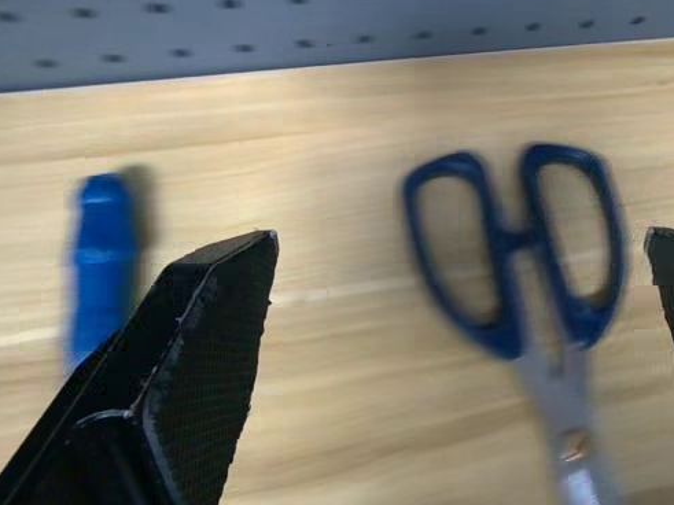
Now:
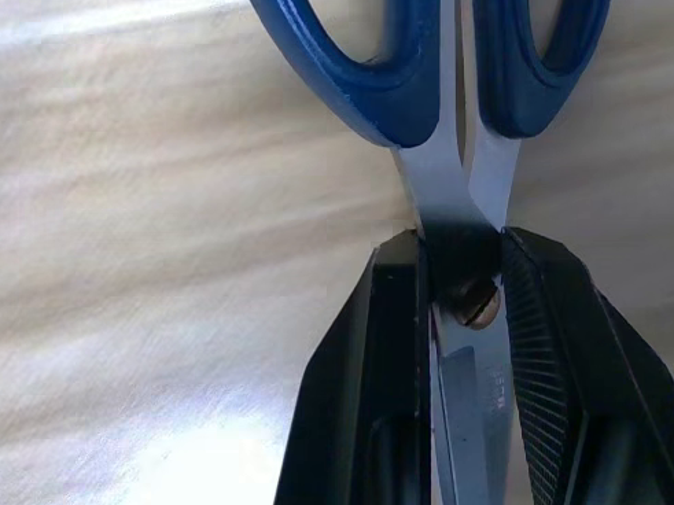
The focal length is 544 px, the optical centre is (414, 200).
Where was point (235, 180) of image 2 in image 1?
[474, 374]
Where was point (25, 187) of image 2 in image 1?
[350, 374]
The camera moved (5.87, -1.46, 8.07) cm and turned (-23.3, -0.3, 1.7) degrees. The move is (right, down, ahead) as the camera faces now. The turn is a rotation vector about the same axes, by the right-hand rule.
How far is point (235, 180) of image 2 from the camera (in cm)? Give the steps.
In image 1: (474, 374)
Lens distortion: small
With the camera's turn undone = (474, 374) rotated by (23.3, 0.3, -1.7) degrees = (476, 145)
Parallax in x = 476 - 235 = 241 px
Pixels from centre = 476 - 414 = 62 px
Depth = (focal length × move right - pixels from centre × move ahead) / parallax = (544 × 5.87 - 62 × 8.07) / 241 = (3193.28 - 500.34) / 241 = 2692.94 / 241 = 11.2 cm
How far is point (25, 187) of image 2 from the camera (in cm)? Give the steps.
In image 1: (350, 374)
Lens distortion: too large to triangulate
Estimated depth ≈ 10.8 cm
